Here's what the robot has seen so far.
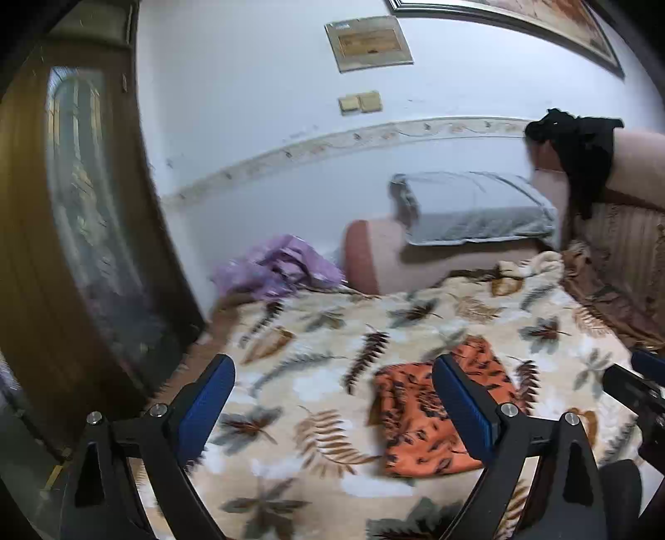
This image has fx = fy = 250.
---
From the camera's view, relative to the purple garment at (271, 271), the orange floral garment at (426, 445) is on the right.
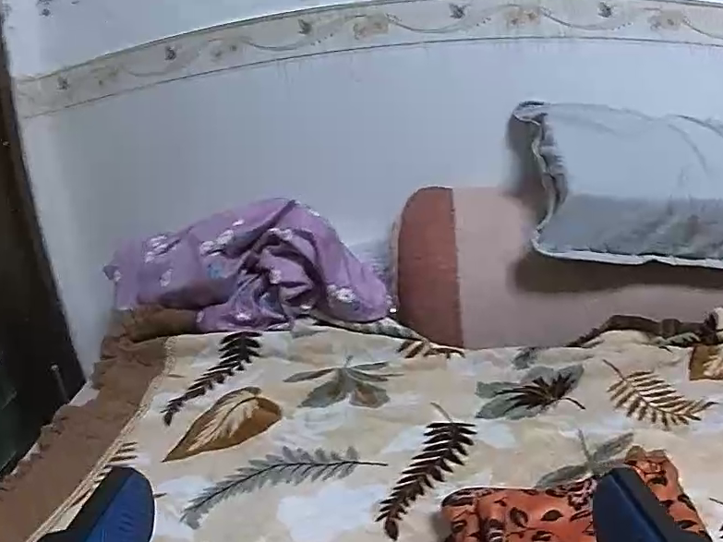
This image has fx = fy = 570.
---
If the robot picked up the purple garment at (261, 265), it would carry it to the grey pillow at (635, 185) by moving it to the right in the frame.
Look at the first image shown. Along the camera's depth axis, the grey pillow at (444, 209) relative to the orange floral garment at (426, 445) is farther.
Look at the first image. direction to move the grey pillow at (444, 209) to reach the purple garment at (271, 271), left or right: left
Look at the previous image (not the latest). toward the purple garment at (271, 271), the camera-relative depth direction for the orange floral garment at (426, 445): farther
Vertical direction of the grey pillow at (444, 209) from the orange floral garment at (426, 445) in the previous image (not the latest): up
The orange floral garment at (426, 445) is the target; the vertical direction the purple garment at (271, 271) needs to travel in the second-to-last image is down.
